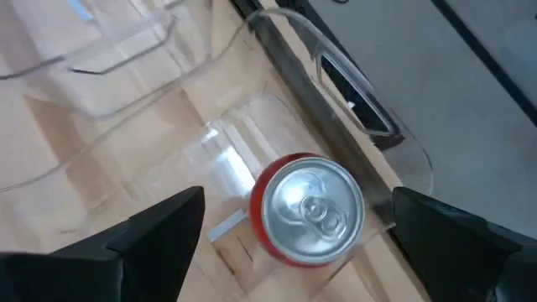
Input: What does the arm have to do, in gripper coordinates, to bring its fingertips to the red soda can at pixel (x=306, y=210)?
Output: 0.6cm right, 2.0cm down and 2.3cm forward
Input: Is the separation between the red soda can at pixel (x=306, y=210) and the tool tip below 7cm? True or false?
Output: True
